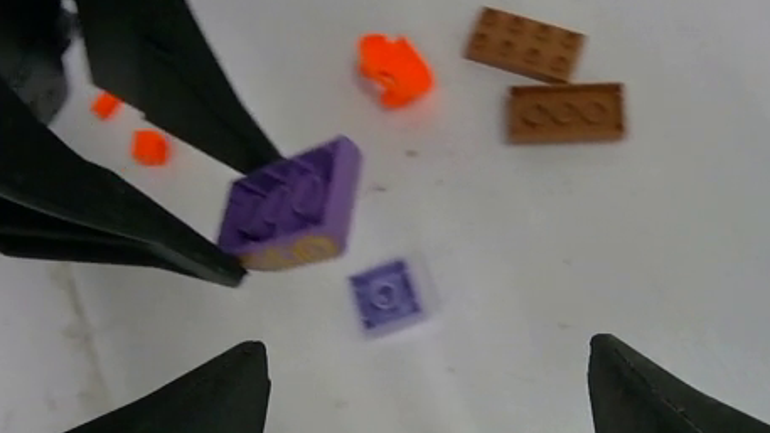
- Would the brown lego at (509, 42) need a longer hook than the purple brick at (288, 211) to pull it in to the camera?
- yes
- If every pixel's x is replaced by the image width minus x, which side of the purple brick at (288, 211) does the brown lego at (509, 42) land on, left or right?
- left
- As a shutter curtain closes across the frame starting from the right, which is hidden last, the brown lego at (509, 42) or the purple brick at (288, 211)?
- the purple brick
